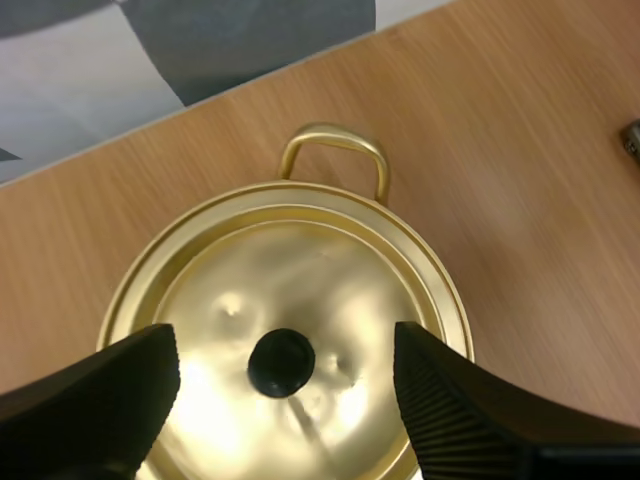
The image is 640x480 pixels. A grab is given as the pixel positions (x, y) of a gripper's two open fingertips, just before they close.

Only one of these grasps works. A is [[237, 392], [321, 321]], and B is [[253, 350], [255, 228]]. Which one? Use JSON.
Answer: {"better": "A", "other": "finger_hits_object"}

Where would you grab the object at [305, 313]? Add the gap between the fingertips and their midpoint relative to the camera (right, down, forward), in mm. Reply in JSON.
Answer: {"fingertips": [[282, 306], [309, 415]], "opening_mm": 48, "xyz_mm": [-14, 53, 171]}

